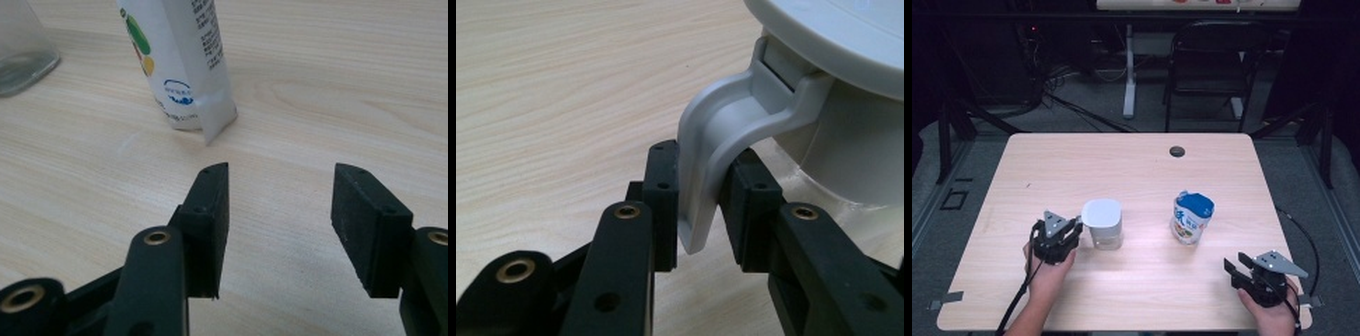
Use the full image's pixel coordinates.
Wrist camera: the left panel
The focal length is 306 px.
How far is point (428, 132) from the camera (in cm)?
19.0
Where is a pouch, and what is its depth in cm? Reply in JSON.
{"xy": [180, 63], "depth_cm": 14.9}
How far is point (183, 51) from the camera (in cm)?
14.4
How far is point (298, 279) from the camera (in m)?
0.138
